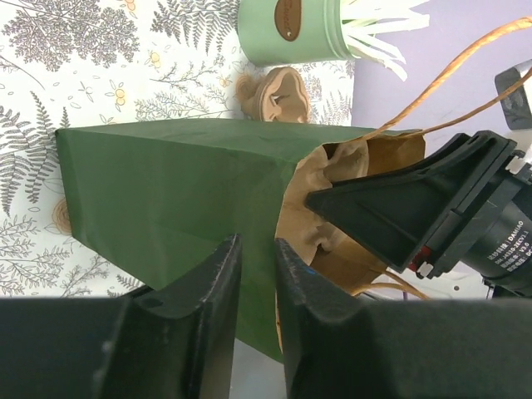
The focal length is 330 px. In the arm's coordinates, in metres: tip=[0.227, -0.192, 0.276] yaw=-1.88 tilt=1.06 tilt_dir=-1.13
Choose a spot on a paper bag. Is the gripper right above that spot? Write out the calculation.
Paper bag: pixel (158, 190)
Spot straight below the gripper: (41, 181)
Offset right in the picture ≈ 0.015 m
Offset up in the picture ≈ 0.009 m, ignoring height (the point only appears below the landing spot because of the viewpoint)
Picture right, in the arm's axes = (cos(yaw), sin(yaw)) = (cos(-1.88), sin(-1.88)) = (-0.304, -0.953)
Picture up, in the arm's axes = (-sin(yaw), cos(yaw)) = (0.953, -0.304)
Move = offset right × picture right + offset up × picture up = 0.015 × (-0.304, -0.953) + 0.009 × (0.953, -0.304) = (0.004, -0.017) m
New position = tip + move = (0.227, -0.192) + (0.004, -0.017) = (0.231, -0.209) m
Distance to move = √(0.004² + (-0.017)²) = 0.017 m
Lined up (within 0.02 m)? 0.017 < 0.02, so yes
